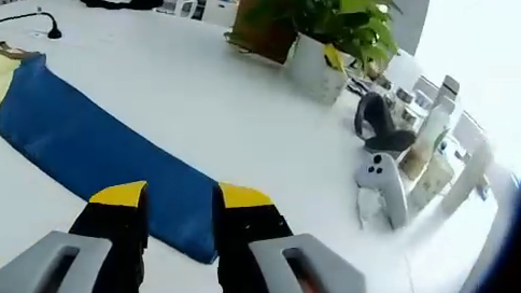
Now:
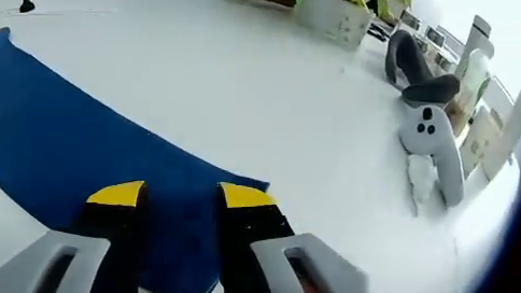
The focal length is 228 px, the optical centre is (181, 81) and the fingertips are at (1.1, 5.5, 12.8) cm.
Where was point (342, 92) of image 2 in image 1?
[313, 140]
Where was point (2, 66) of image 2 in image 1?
[43, 91]
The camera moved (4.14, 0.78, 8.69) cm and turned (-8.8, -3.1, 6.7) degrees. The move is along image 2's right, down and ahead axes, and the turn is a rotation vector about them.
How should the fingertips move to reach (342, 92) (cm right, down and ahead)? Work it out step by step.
Same point in image 1: (313, 140)
Lens distortion: too large to triangulate
Depth: about 22.9 cm
Right of the camera: about 19.9 cm
Down from the camera: about 1.4 cm
From the fingertips = (right, down, depth) - fingertips = (19.9, 1.4, 22.9) - (1.1, 5.5, 12.8) = (18.8, -4.1, 10.1) cm
Between the fingers? no
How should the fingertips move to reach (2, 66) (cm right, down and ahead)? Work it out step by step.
Same point in image 1: (43, 91)
Lens distortion: too large to triangulate
Depth: about 21.4 cm
Right of the camera: about -21.9 cm
Down from the camera: about -1.8 cm
From the fingertips = (right, down, depth) - fingertips = (-21.9, -1.8, 21.4) - (1.1, 5.5, 12.8) = (-23.0, -7.3, 8.6) cm
Between the fingers? no
